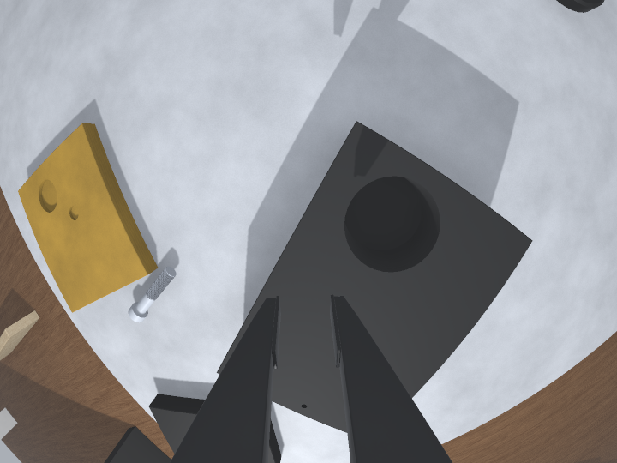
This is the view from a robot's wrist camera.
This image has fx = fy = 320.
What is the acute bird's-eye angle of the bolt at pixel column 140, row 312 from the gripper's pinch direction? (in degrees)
44 deg
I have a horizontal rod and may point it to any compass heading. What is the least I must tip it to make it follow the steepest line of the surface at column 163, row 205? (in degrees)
0 deg
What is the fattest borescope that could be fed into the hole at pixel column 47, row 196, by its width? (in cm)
3.4 centimetres
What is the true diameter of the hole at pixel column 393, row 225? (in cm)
5.5 centimetres
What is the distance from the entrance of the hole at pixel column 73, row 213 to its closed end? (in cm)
0.3 centimetres
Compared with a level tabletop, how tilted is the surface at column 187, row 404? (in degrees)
90 deg
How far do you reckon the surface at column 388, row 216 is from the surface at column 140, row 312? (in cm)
24.2 centimetres
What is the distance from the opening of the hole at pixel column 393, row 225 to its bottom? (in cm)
4.3 centimetres
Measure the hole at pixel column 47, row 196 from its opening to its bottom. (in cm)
0.5 centimetres
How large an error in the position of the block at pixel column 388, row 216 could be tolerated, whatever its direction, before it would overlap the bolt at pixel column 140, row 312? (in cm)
7.3 centimetres
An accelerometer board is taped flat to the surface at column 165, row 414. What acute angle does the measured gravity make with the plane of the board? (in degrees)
89 deg
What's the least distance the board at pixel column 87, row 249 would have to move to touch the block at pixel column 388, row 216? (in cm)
9.5 centimetres
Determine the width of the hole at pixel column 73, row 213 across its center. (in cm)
1.4 centimetres
